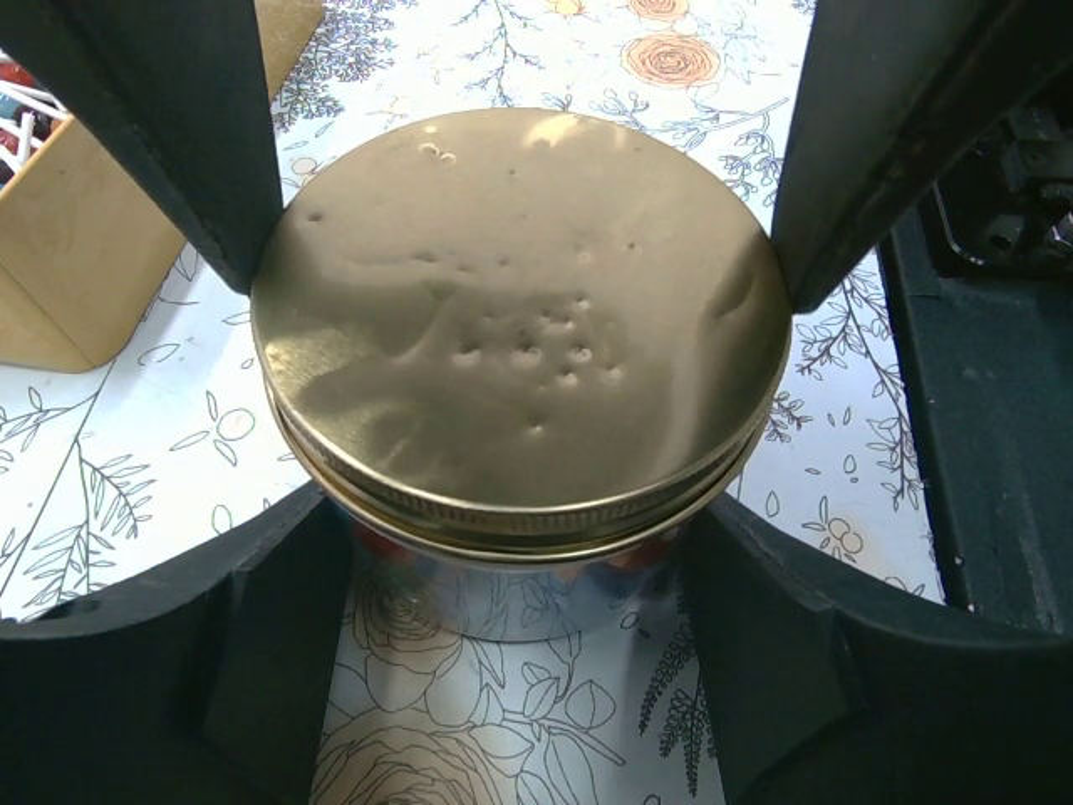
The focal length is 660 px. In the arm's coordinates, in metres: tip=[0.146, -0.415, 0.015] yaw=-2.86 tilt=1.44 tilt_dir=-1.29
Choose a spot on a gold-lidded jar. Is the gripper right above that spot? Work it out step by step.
Gold-lidded jar: at (523, 314)
Spot straight below the gripper: (517, 488)
Gap right in the image ≈ 0.000 m
Gap up in the image ≈ -0.003 m
Image right, in the arm's axes = (cos(yaw), sin(yaw)) = (cos(-2.86), sin(-2.86)) = (-0.961, -0.278)
Image up, in the arm's axes = (-sin(yaw), cos(yaw)) = (0.278, -0.961)
Move = gap right × image right + gap up × image up = 0.000 × (-0.961, -0.278) + (-0.003) × (0.278, -0.961) = (-0.001, 0.003) m
Goal = tip + move = (0.146, -0.415) + (-0.001, 0.003) = (0.145, -0.412) m
Distance to move = √((-0.001)² + 0.003²) = 0.003 m
Lined up (within 0.02 m)? 0.003 < 0.02, so yes
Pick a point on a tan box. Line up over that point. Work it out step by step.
Tan box: at (88, 247)
Spot straight below the gripper: (517, 488)
Gap right in the image ≈ -0.105 m
Gap up in the image ≈ 0.052 m
Image right, in the arm's axes = (cos(yaw), sin(yaw)) = (cos(-2.86), sin(-2.86)) = (-0.961, -0.278)
Image up, in the arm's axes = (-sin(yaw), cos(yaw)) = (0.278, -0.961)
Move = gap right × image right + gap up × image up = -0.105 × (-0.961, -0.278) + 0.052 × (0.278, -0.961) = (0.115, -0.021) m
Goal = tip + move = (0.146, -0.415) + (0.115, -0.021) = (0.261, -0.436) m
Distance to move = √(0.115² + (-0.021)²) = 0.117 m
Lined up before the move (within 0.02 m)? 0.117 ≥ 0.02, so no
